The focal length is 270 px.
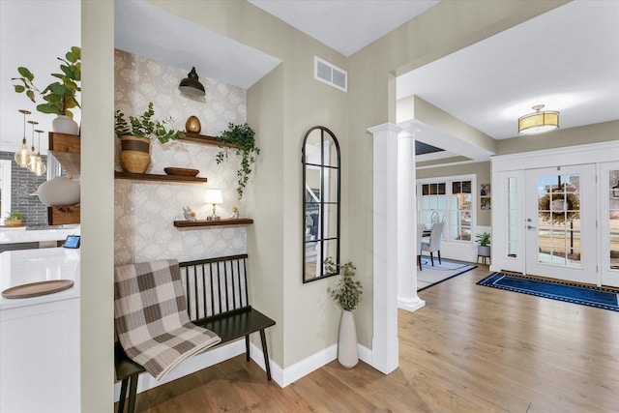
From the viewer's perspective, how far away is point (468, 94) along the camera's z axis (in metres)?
3.41

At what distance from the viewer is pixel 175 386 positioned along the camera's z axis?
2.02m

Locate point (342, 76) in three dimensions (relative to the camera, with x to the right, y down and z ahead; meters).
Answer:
(0.30, -1.17, 2.45)

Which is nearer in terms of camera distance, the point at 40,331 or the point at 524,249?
the point at 40,331

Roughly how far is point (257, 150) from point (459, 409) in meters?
2.38

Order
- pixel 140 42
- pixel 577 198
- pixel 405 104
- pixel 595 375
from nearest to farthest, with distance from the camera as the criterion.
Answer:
1. pixel 140 42
2. pixel 595 375
3. pixel 405 104
4. pixel 577 198

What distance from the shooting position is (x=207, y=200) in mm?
2174

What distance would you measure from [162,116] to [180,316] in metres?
1.52

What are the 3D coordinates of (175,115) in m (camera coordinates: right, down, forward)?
(-1.06, -0.72, 2.15)

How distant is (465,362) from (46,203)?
3.21 metres

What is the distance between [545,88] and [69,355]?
4.98 metres

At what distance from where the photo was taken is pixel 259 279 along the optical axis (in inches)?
91.7

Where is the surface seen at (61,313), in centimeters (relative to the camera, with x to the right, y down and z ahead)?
(-131, 57, 144)

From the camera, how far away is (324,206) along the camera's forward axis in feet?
7.77

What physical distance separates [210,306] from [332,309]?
1034 millimetres

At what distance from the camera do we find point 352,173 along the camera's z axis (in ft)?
7.98

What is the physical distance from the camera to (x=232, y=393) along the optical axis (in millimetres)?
1946

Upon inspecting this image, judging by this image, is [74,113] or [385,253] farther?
[385,253]

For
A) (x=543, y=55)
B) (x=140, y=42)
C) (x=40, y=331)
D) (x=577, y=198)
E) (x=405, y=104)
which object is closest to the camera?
(x=40, y=331)

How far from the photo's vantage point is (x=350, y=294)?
2.30 m

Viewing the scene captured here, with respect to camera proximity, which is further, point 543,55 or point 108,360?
point 543,55

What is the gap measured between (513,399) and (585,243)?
425 centimetres

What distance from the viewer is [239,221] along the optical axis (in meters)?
2.26
